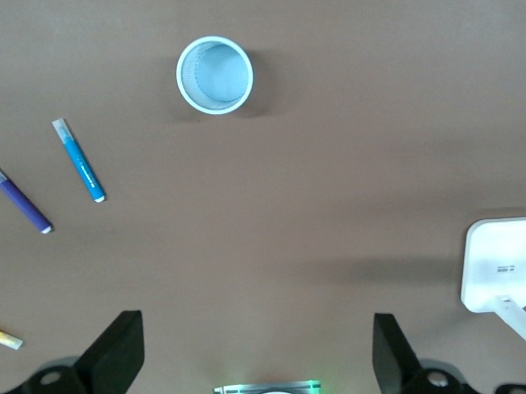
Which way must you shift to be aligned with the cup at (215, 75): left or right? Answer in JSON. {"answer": "left"}
